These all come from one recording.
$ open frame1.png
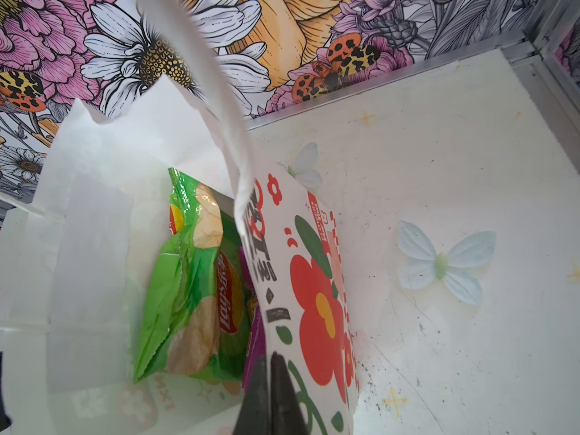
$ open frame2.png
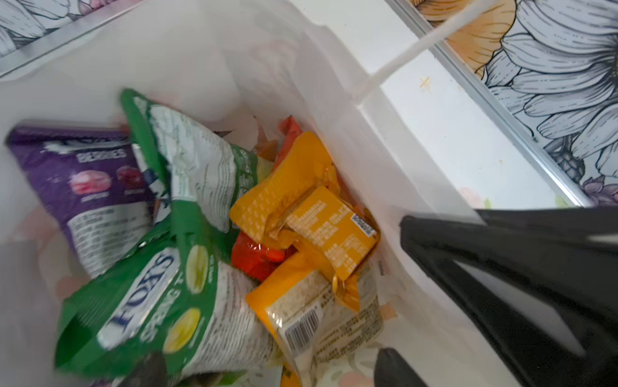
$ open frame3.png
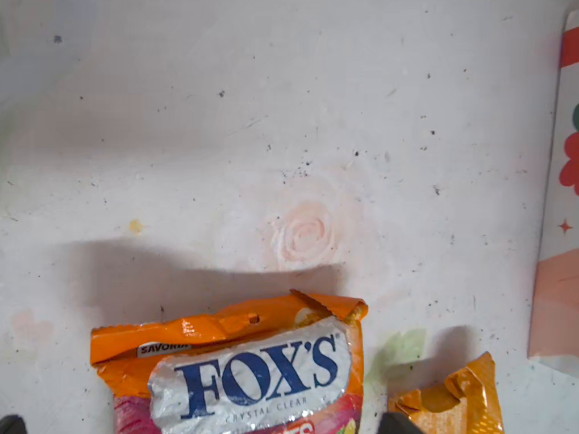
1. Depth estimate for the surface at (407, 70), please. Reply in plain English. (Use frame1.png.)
Roughly 17.7 inches.
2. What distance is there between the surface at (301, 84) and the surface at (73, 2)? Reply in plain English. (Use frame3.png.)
Approximately 4.3 inches.
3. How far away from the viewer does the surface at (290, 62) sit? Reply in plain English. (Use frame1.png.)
That's 16.5 inches.
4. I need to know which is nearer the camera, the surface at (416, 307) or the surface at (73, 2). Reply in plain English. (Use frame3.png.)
Looks like the surface at (73, 2).
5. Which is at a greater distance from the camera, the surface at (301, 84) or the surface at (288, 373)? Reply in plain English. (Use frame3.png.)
It would be the surface at (301, 84).
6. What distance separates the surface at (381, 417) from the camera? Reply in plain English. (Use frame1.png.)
Approximately 10.5 inches.
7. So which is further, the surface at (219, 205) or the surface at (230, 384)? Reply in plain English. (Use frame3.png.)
The surface at (219, 205), I'd say.
